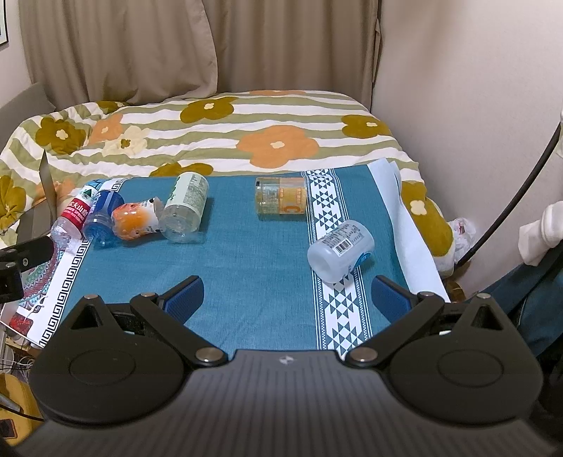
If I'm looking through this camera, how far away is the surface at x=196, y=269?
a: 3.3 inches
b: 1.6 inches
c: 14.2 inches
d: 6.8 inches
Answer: c
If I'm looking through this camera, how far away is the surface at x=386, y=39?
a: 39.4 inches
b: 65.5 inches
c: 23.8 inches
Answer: a
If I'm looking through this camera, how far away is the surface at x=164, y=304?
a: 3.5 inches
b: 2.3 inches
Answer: a
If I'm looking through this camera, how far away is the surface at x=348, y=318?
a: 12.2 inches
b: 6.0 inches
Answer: a
